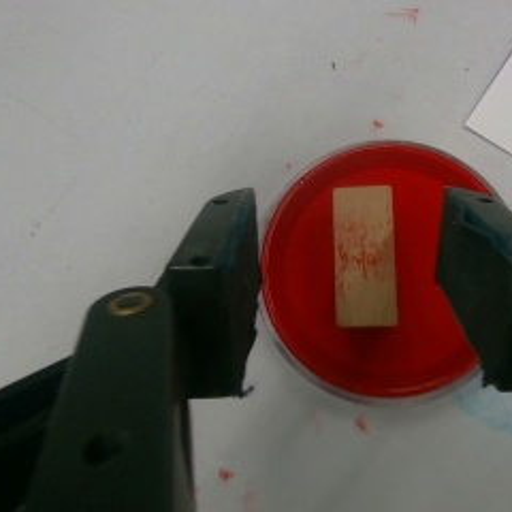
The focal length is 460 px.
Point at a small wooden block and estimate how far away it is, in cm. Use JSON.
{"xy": [363, 257], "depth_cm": 11.4}
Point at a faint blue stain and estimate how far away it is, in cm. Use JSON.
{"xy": [500, 410], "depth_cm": 14.1}
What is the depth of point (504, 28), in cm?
16.3
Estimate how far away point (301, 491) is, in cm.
14.2
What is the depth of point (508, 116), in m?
0.157
